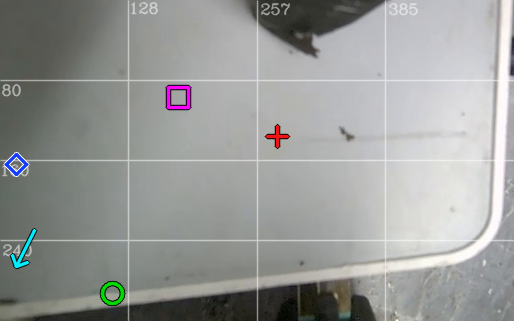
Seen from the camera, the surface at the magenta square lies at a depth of 68 millimetres.
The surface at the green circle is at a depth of 75 millimetres.
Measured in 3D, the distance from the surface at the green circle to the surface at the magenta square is 37 millimetres.
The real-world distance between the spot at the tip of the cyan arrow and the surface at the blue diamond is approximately 17 millimetres.
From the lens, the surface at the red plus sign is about 69 millimetres away.
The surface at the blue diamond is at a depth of 71 millimetres.
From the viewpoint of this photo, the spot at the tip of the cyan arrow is 75 millimetres away.
